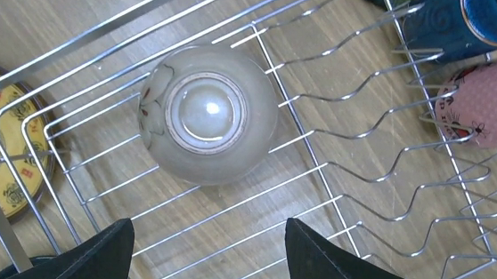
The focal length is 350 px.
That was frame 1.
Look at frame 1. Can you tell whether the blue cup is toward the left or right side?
right
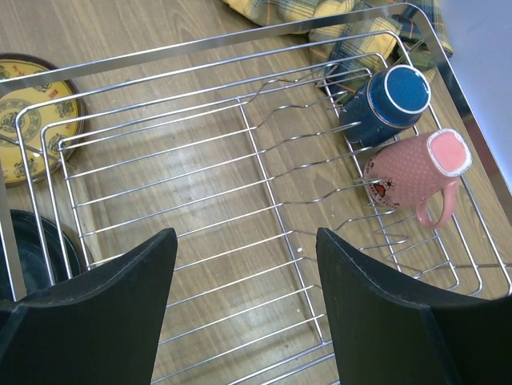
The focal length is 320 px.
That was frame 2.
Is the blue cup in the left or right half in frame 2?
right
